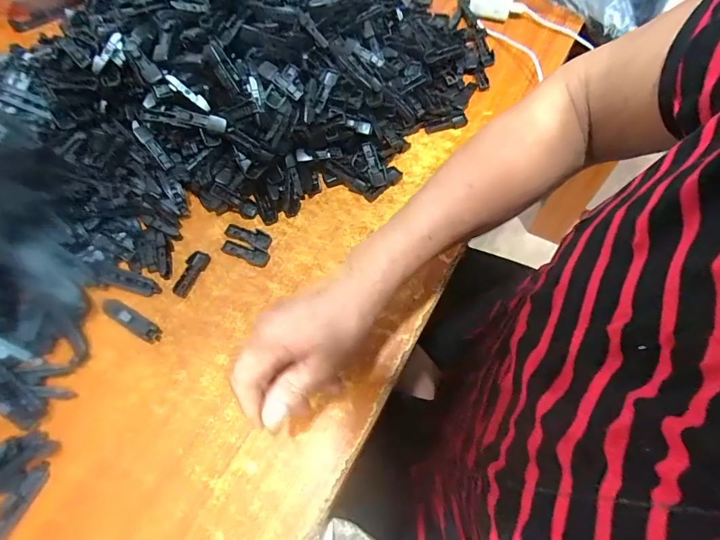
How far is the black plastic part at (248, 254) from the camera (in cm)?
43.0
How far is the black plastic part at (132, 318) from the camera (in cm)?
40.2
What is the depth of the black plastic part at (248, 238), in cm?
43.8
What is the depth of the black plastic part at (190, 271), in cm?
42.3
